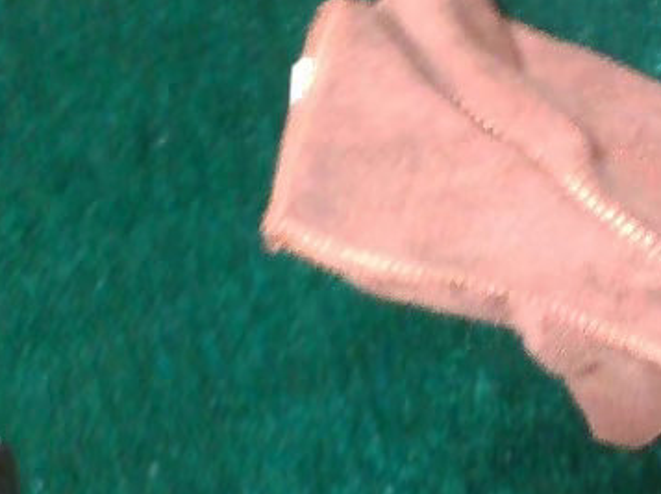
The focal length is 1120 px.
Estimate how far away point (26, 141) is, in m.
0.335
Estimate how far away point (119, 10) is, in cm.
33.8
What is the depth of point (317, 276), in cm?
33.4
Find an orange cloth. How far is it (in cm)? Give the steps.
Location: (554, 234)
Edge pixels: (479, 318), (638, 73)
Size in the image = √((638 − 479)² + (318 − 73)²) = 292 px
Real size ≈ 8.7 cm
Depth = focal length × real size / size in the image = 1120 × 8.7 / 292 = 33.4 cm
